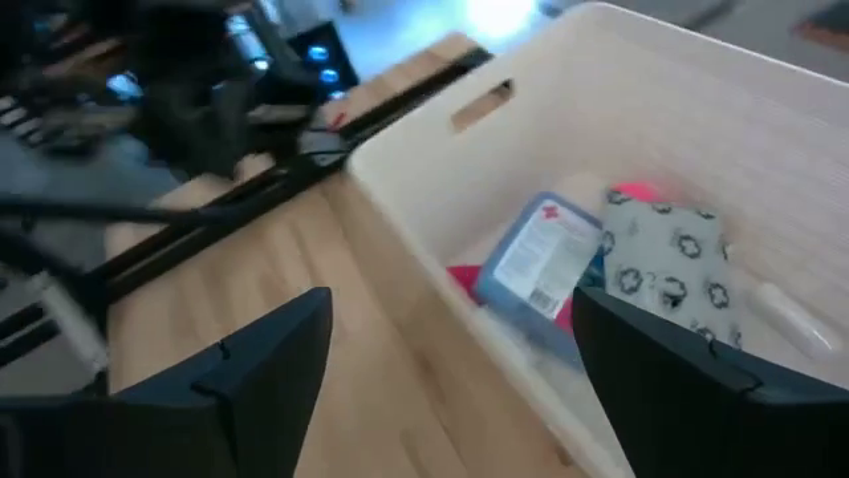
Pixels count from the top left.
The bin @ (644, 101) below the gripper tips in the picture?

no

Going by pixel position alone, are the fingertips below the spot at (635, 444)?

no

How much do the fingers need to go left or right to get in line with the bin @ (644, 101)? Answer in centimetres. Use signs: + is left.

-21.3

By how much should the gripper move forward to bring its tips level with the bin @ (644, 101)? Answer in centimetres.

36.3

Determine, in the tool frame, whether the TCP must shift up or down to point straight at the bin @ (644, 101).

up

